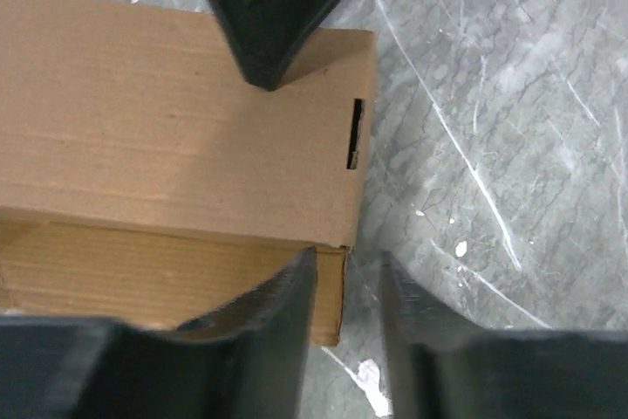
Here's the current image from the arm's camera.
Query: Can you tell me the distance from the gripper's fingers to the cardboard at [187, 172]?
Result: Close to 7.0 centimeters.
